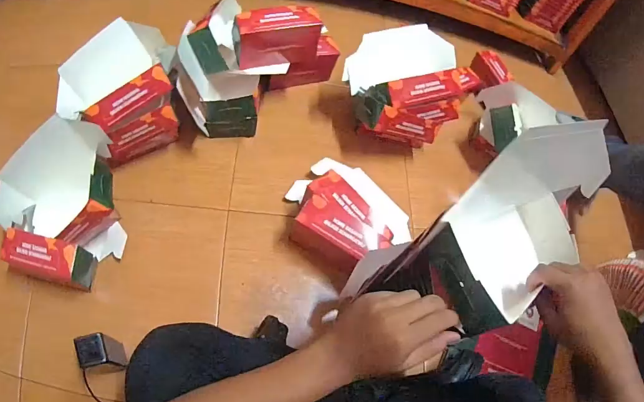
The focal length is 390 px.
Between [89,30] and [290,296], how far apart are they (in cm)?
123.6

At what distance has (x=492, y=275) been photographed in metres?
0.42

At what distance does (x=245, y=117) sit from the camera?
80.7 centimetres

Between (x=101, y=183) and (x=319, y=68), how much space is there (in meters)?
0.58

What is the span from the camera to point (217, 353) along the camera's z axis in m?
0.39

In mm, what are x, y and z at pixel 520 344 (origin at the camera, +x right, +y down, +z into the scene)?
(439, 318, 726)

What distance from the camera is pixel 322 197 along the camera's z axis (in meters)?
0.69

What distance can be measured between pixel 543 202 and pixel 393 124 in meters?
0.42

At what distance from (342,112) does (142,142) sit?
1.657 ft

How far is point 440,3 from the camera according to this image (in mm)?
1142

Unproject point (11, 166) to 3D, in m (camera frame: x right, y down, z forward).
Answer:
(-0.563, -0.068, 0.522)

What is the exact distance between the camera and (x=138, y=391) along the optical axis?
37.3 centimetres

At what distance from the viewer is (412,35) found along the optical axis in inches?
32.31

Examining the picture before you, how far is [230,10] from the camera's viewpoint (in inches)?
33.43

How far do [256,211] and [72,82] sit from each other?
0.49m

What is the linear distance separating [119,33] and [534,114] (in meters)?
1.06

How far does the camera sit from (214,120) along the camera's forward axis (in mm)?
793

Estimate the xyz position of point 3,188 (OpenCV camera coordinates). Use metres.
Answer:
(-0.592, -0.030, 0.527)
